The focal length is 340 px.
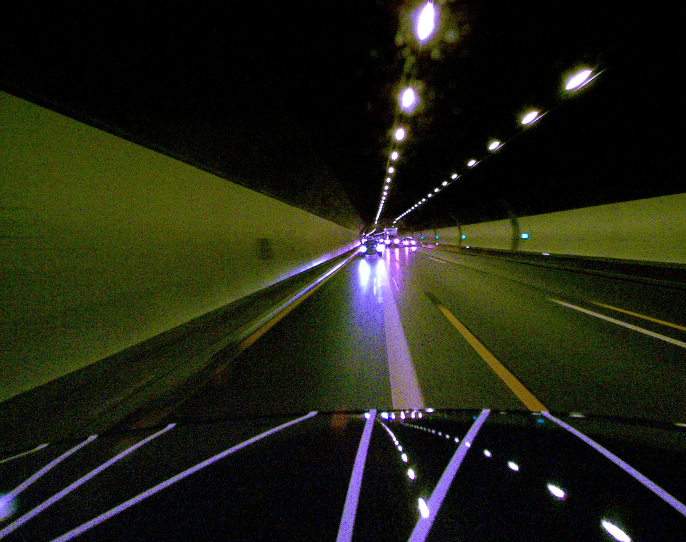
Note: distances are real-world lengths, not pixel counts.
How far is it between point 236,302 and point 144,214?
3446mm

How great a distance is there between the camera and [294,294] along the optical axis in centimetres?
1020

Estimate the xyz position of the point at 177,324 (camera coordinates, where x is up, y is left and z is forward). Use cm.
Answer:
(-91, 286, 628)

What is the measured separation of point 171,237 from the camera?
6576mm

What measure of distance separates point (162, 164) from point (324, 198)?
47.2 feet

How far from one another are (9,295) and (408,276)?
33.1 ft

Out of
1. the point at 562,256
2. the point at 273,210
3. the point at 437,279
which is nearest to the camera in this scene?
the point at 437,279

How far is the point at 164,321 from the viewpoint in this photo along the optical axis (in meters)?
6.02

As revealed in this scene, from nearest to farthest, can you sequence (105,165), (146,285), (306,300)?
(105,165) < (146,285) < (306,300)

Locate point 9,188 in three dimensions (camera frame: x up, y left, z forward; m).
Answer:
(0.88, 3.44, 3.77)

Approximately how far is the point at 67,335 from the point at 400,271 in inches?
446

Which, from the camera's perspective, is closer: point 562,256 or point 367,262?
point 562,256

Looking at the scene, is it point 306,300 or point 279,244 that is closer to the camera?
point 306,300

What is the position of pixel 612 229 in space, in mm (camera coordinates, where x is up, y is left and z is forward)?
(2267, -14979, 17093)

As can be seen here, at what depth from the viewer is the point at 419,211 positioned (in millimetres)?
73404

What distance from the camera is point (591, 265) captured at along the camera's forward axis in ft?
34.3

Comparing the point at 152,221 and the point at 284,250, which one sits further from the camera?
the point at 284,250

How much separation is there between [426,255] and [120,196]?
1822cm

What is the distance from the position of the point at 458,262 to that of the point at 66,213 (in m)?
13.8

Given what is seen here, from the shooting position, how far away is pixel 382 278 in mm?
12354

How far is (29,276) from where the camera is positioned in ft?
13.2

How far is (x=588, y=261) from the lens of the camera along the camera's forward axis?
37.1ft

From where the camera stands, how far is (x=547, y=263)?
1221 cm
